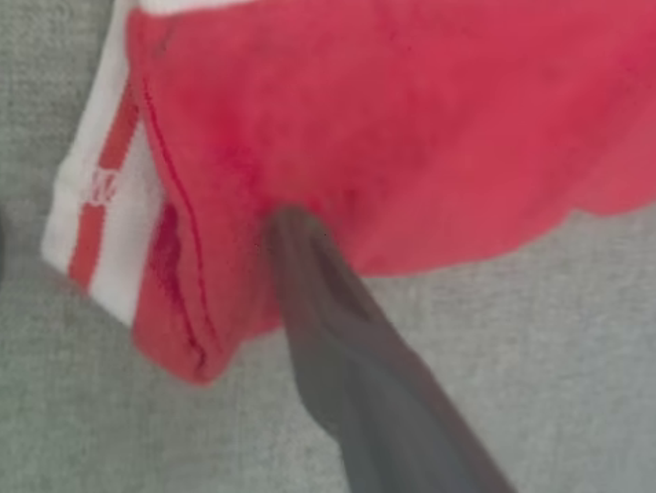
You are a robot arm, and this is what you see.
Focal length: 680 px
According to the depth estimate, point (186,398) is 11.8cm from the camera.
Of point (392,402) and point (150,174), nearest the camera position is point (392,402).
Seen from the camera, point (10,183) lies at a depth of 9.1cm.
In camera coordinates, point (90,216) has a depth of 9.7cm.
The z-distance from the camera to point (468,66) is 12.1cm.
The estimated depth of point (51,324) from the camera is 10.1cm.
